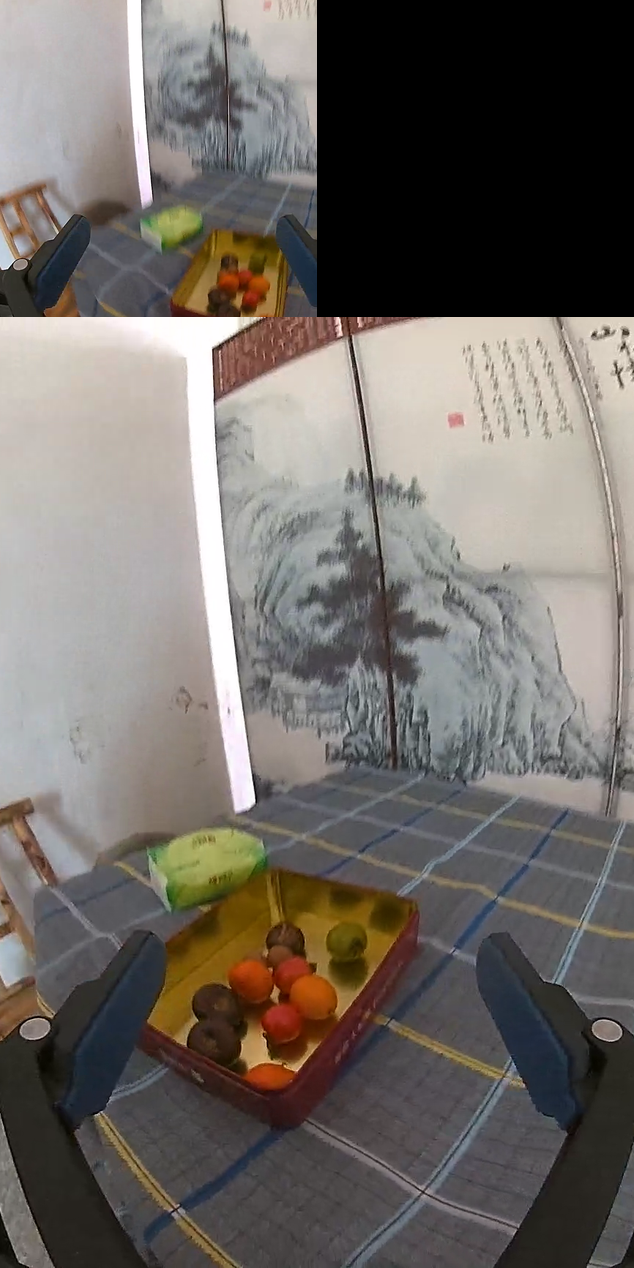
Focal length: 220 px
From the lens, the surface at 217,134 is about 103.5 centimetres away.
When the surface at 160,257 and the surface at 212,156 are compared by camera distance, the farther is the surface at 212,156.
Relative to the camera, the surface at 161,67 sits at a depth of 111.8 centimetres.
